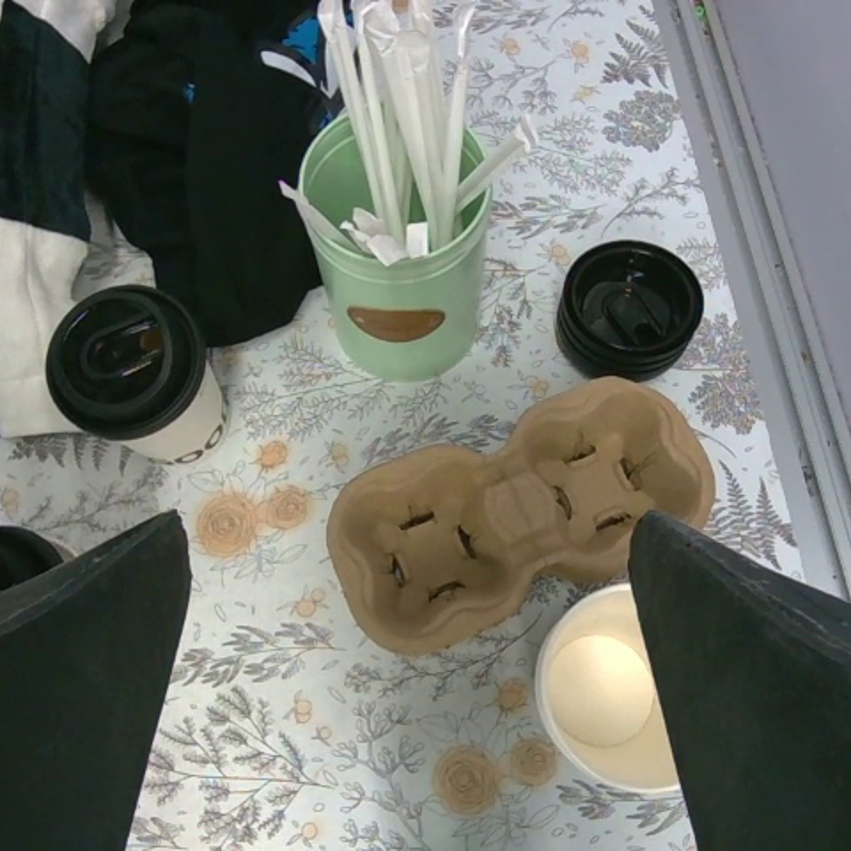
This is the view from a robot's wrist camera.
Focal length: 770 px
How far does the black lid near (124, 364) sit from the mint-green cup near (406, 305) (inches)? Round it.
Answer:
Somewhere around 6 inches.
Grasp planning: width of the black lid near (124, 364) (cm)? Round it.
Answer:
Probably around 8 centimeters.
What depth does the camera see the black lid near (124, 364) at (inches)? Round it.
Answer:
Approximately 16 inches.
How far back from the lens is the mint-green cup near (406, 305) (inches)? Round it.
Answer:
Roughly 17 inches.
